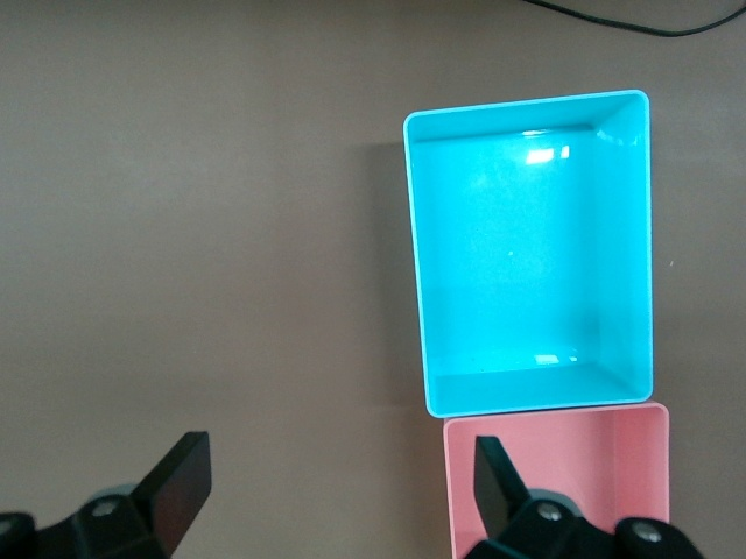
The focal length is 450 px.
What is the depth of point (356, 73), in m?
0.529
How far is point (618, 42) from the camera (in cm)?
51.3
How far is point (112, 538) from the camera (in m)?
0.096
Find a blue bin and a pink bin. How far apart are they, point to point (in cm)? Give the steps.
Blue bin: at (529, 191), depth ≈ 54.1 cm
Pink bin: at (602, 457), depth ≈ 58.2 cm
Offset across the image ≈ 35.5 cm
Depth offset = 58.2 − 54.1 = 4.1 cm
Total distance = √(offset across the image² + depth offset²) = √(35.5² + 4.1²) = 35.7 cm
